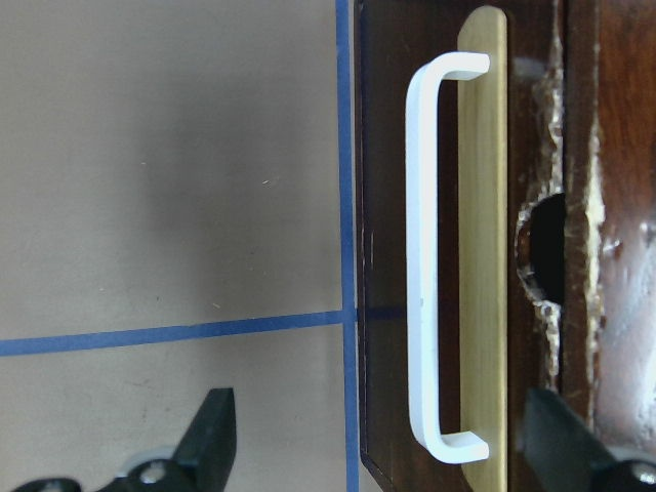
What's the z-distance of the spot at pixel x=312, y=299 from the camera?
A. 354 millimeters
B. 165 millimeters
A. 354 millimeters
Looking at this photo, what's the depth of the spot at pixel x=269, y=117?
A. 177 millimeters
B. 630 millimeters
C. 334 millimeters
C. 334 millimeters
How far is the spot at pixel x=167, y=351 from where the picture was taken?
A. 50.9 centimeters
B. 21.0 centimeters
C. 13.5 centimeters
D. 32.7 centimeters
D. 32.7 centimeters
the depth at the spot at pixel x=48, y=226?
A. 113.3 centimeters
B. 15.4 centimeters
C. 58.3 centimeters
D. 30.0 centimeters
D. 30.0 centimeters
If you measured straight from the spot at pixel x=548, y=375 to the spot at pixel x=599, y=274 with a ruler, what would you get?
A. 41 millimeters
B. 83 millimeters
A. 41 millimeters
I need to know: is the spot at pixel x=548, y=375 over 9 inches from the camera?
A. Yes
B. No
B. No
